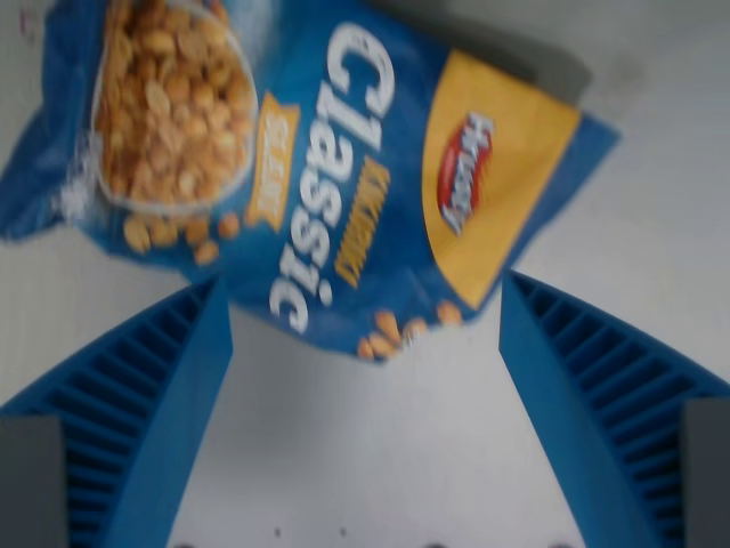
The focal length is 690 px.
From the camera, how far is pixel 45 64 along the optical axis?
0.258 m

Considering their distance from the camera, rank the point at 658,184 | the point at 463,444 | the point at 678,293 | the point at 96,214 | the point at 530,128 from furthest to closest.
the point at 463,444 → the point at 678,293 → the point at 658,184 → the point at 96,214 → the point at 530,128

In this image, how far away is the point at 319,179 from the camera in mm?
290

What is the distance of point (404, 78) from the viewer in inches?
10.63

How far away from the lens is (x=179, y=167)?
0.969 feet

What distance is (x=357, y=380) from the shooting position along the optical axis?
0.346 meters

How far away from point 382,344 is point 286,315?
0.045 meters

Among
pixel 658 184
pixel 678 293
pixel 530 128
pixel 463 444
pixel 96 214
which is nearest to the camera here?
pixel 530 128

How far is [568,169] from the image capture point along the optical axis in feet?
0.887

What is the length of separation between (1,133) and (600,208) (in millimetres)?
263

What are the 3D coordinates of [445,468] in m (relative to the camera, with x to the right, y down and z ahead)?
(0.041, 0.100, 0.367)

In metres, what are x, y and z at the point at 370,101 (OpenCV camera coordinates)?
(0.000, -0.072, 0.274)

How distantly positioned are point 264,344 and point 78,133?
0.427 feet

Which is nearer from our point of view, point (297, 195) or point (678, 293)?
point (297, 195)

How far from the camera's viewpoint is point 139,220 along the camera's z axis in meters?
0.305

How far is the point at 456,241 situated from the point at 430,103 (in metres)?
0.056

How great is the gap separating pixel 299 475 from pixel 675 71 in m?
0.264

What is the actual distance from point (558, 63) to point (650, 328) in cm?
13.6

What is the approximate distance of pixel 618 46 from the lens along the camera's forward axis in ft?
0.936

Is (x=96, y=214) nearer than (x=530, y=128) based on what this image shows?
No

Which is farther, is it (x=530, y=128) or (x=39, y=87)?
(x=39, y=87)

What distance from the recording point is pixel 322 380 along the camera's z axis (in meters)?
0.346

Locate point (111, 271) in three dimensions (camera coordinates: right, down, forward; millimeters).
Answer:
(-119, -5, 321)
